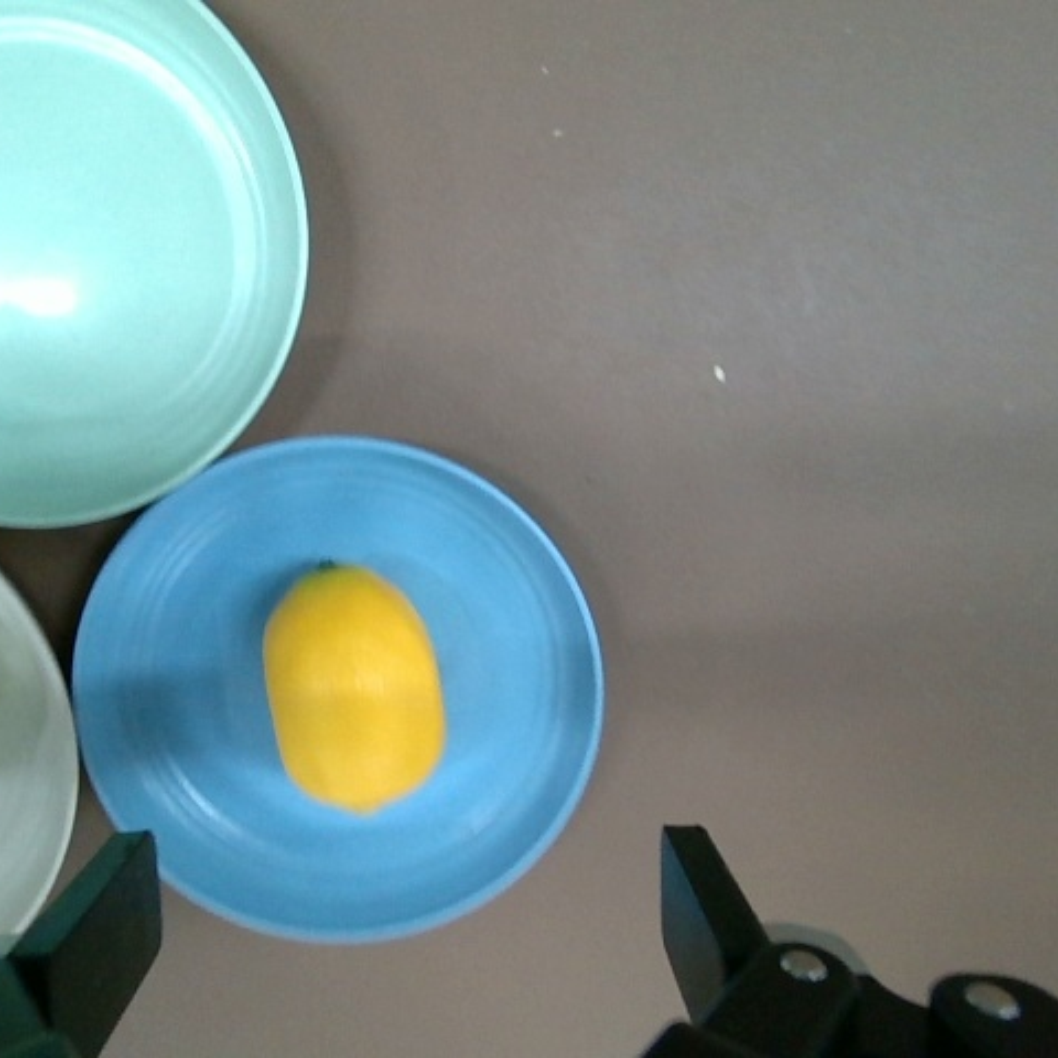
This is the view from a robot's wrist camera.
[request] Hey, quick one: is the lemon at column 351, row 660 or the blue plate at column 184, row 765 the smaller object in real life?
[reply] The lemon
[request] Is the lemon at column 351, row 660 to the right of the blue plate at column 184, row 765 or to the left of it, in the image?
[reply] Right
